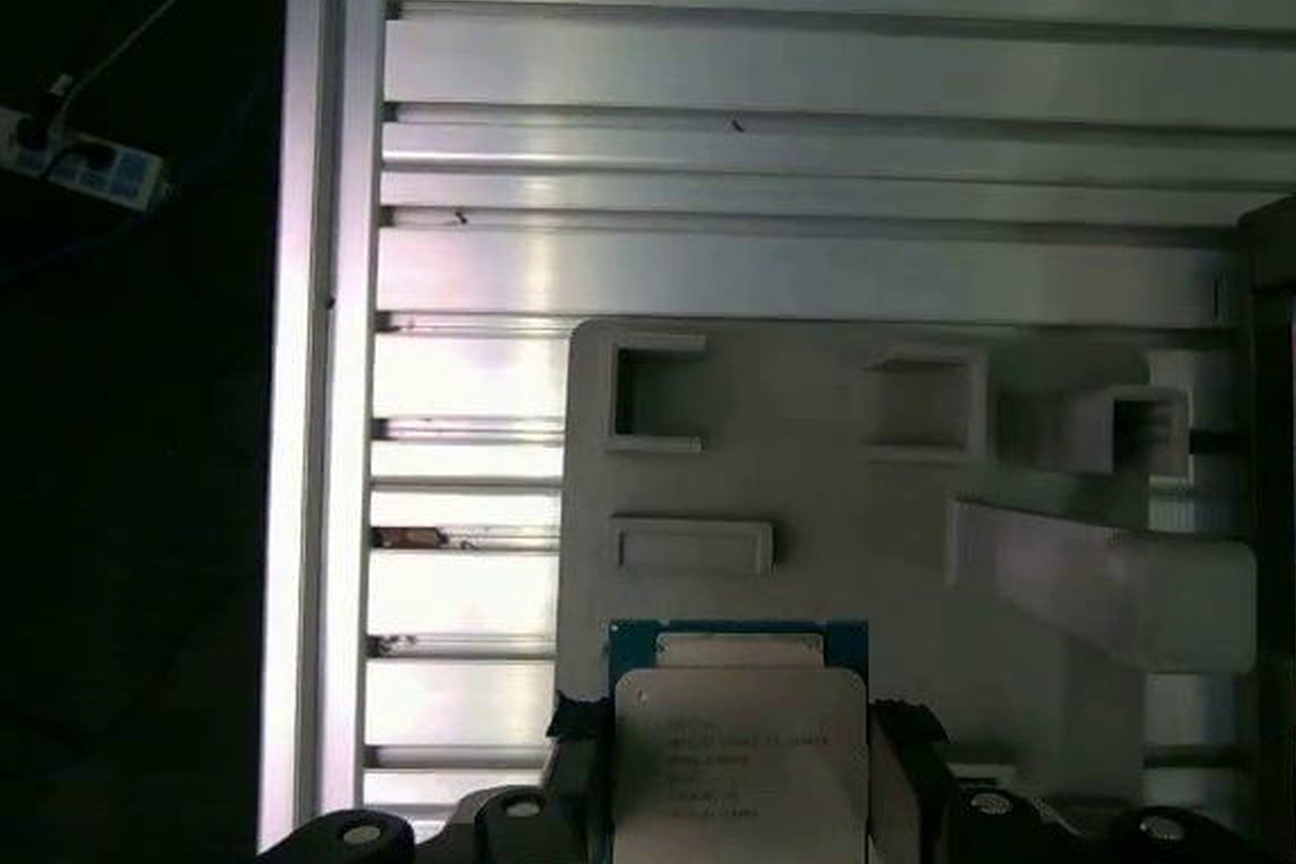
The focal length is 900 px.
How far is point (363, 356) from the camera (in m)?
0.331
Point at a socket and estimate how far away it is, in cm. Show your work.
Pixel: (132, 179)
Edge pixels: (60, 187), (77, 133)
Size in pixels = √((77 − 60)² + (187 − 133)²) = 57 px
True size ≈ 7.2 cm
Depth = focal length × true size / size in pixels = 900 × 7.2 / 57 = 113.7 cm
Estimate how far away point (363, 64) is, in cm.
33.6
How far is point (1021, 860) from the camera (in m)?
0.103
